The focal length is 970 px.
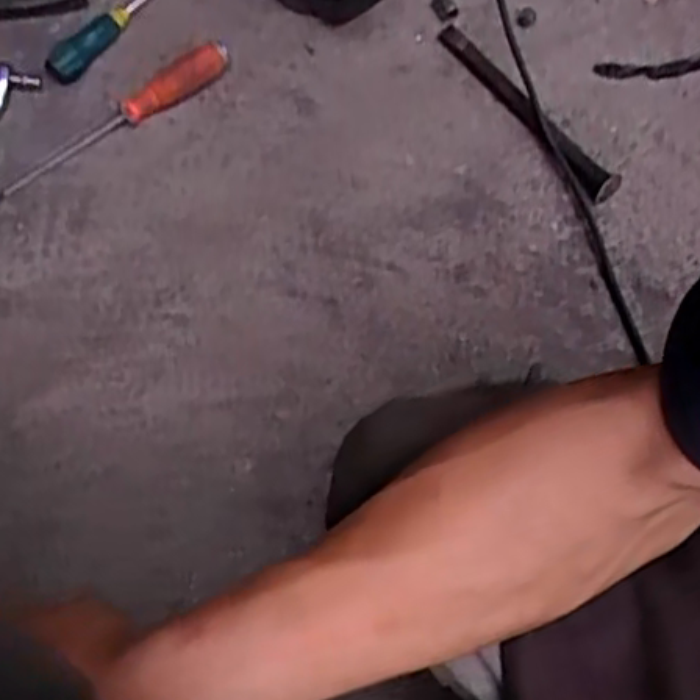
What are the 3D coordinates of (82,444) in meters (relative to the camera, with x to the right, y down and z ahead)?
(-0.235, 0.084, 0.864)

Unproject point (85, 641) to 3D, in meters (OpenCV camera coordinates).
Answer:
(-0.117, 0.129, 0.429)

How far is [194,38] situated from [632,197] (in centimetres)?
44.5

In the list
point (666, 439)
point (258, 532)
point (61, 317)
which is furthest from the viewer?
point (61, 317)

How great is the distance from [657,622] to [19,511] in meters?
0.614

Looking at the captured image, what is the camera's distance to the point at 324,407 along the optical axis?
0.858 meters

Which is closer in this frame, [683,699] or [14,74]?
[683,699]

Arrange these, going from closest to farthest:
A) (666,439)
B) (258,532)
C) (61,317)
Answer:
1. (666,439)
2. (258,532)
3. (61,317)

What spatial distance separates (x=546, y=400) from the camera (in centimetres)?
39.7

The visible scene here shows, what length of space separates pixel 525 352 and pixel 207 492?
0.308 m

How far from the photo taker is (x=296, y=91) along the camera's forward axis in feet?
3.169

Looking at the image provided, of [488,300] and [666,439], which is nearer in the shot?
[666,439]

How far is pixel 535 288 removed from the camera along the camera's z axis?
35.10 inches

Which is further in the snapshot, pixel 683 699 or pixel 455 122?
pixel 455 122

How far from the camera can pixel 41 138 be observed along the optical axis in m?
0.953

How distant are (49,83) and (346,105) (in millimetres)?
285

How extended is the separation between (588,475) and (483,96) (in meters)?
0.648

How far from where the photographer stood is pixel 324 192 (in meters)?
0.922

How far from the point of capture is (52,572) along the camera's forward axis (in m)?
0.831

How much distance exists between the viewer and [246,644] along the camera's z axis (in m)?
0.392

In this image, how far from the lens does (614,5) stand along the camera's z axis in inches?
37.55

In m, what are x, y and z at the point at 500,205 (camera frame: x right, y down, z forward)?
(0.143, -0.137, 0.919)

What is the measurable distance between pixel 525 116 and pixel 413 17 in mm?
153
